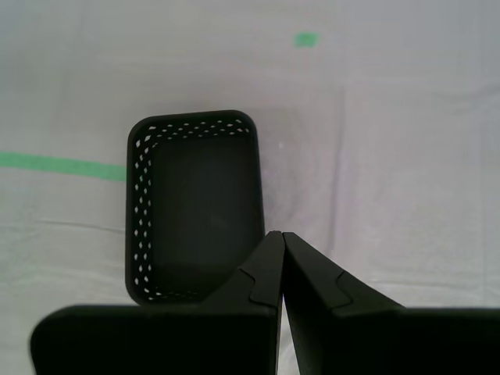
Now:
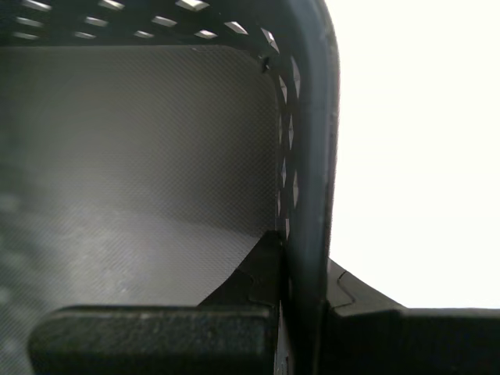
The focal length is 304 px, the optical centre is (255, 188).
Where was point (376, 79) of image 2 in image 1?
[284, 141]
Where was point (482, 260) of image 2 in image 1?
[334, 199]
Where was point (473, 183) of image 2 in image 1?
[324, 171]
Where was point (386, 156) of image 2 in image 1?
[291, 164]
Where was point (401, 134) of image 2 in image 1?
[295, 157]
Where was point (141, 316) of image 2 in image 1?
on the gripper
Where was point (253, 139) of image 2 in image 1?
[247, 161]
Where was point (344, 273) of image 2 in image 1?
on the gripper
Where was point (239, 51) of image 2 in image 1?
[242, 136]
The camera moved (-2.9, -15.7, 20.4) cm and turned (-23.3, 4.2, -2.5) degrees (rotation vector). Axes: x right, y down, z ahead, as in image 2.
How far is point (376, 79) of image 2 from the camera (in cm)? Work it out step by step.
Match in image 1: (284, 141)
Lens distortion: small
Corrected for the turn = (284, 141) rotated by (23.3, -4.2, 2.5) degrees = (270, -1)
Shift in x = 270 - 376 = -106 px
Pixels from centre = 270 - 255 = 15 px
Depth = (focal length × move right - pixels from centre × move ahead) / shift = (304 × (-2.9) - 15 × 20.4) / (-106) = (-881.6 - 306) / (-106) = -1187.6 / (-106) = 11.2 cm
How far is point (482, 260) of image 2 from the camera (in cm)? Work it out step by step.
Match in image 1: (334, 199)
Lens distortion: small
Corrected for the turn = (334, 199) rotated by (23.3, -4.2, 2.5) degrees = (317, 74)
Shift in y = 74 - 260 = -186 px
Pixels from centre = 74 - 188 = -114 px
Depth = (focal length × move down - pixels from centre × move ahead) / shift = (304 × (-15.7) - (-114) × 20.4) / (-186) = (-4772.8 - (-2325.6)) / (-186) = -2447.2 / (-186) = 13.2 cm
